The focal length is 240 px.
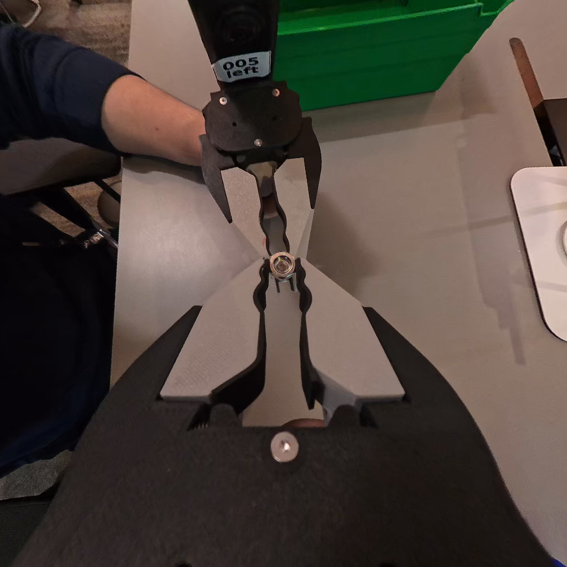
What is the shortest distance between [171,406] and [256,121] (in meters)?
0.19

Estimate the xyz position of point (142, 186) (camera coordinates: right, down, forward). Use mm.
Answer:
(-186, -128, 314)

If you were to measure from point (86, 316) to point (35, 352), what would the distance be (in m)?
0.07

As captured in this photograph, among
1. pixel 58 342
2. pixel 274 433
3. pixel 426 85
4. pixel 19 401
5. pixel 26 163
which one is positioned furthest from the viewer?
pixel 26 163

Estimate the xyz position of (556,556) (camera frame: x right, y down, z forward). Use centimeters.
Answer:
(26.8, 26.9, 23.4)

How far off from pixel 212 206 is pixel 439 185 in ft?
0.99

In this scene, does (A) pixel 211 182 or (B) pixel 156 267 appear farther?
(B) pixel 156 267

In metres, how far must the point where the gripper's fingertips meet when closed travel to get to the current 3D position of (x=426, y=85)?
0.37

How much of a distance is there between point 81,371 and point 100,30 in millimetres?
2042

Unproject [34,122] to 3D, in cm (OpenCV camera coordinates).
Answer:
(-30.1, -19.4, 28.7)

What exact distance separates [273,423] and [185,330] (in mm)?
221

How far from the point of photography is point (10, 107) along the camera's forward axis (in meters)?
0.27

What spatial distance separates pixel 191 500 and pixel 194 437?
0.035ft

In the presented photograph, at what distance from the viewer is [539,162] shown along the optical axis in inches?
12.74

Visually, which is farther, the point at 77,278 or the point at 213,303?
the point at 77,278

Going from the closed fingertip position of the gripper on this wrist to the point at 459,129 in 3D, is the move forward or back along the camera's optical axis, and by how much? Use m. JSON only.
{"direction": "forward", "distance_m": 0.182}

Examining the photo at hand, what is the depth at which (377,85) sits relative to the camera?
31.5 centimetres

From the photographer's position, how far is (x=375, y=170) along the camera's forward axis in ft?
1.05

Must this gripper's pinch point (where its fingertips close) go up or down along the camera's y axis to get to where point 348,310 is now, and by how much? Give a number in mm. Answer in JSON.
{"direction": "down", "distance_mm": 25}

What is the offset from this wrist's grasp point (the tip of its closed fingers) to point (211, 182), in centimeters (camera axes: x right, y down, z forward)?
(-5.5, -6.2, 2.8)

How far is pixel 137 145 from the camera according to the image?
295mm

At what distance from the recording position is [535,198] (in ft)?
1.01

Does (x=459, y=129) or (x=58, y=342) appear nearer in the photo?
(x=58, y=342)

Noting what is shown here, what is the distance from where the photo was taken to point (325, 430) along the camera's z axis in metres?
0.05

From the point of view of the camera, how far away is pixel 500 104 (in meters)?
0.34

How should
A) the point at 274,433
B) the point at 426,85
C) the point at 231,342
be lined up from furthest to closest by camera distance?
the point at 426,85, the point at 231,342, the point at 274,433

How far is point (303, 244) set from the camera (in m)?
0.18
